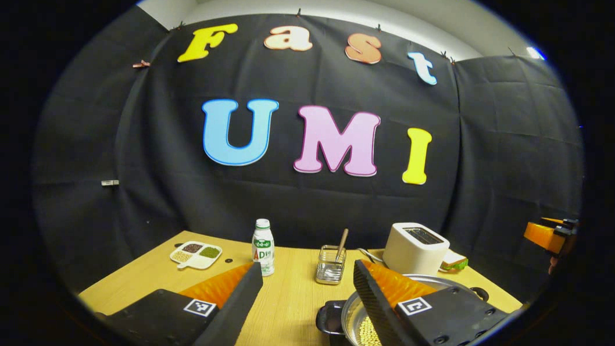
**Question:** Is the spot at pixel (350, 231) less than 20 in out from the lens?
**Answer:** nope

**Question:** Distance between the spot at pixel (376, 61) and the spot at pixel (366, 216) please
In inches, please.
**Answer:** Close to 33.5 in.

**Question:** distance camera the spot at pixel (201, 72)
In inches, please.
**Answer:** 25.5 in, roughly.

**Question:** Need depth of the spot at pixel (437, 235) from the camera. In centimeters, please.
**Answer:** It's 41.7 cm away.

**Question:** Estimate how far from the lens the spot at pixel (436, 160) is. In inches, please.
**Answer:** Its depth is about 31.0 in.

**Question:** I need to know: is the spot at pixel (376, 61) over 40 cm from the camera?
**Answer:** yep

